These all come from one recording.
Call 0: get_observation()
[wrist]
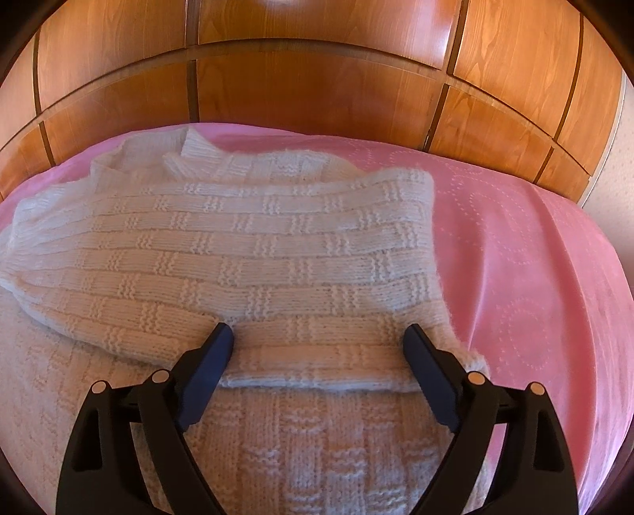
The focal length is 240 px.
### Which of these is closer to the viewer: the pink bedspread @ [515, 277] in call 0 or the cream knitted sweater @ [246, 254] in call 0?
the cream knitted sweater

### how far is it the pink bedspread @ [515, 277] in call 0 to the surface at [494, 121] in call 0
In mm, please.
approximately 332 millimetres

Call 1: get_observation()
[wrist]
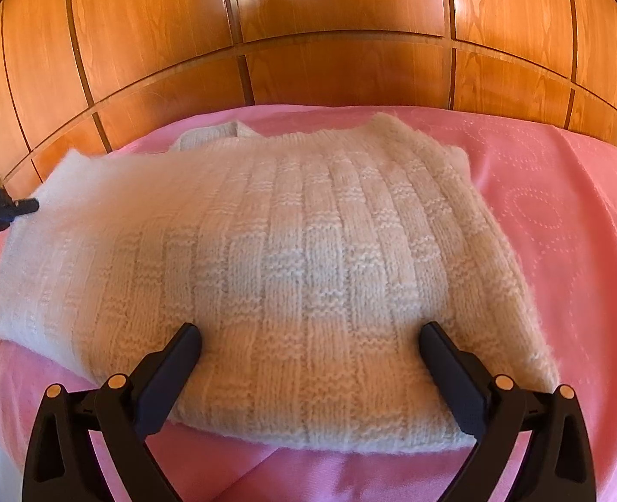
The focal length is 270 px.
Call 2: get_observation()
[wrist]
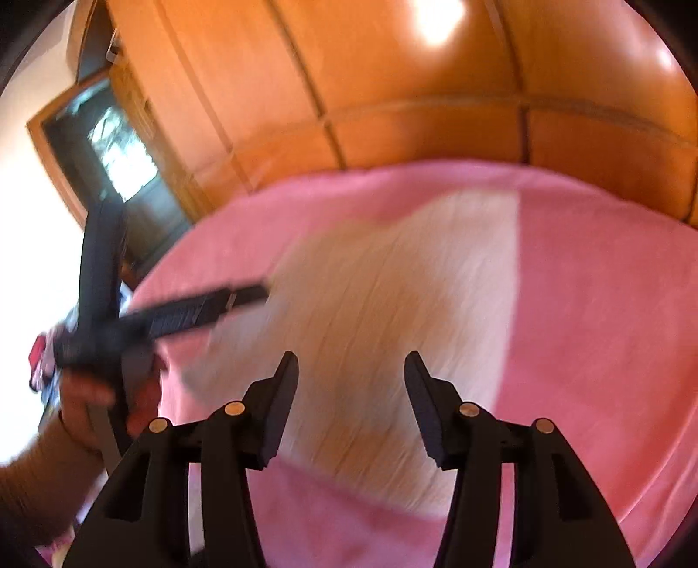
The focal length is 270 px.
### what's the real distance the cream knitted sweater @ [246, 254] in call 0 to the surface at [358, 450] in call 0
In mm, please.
approximately 107 millimetres

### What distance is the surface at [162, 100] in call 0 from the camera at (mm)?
approximately 245 millimetres

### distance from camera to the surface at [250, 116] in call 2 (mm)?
approximately 557 millimetres

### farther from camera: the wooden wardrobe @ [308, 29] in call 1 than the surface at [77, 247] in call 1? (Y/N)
Y

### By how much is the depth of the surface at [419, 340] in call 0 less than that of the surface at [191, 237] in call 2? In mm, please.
532 millimetres

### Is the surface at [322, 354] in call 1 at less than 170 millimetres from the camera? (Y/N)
Y

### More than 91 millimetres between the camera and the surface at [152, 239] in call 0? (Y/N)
Y

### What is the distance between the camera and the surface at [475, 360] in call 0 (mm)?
approximately 89 millimetres

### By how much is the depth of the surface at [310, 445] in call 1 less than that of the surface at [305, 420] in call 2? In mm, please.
111 millimetres

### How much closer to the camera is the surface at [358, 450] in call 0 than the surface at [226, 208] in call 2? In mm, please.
602 millimetres

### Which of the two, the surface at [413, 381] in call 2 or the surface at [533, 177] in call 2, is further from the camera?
the surface at [533, 177] in call 2

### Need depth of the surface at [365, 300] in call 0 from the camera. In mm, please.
approximately 116 millimetres

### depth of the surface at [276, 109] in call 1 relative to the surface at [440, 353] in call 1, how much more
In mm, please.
approximately 327 millimetres

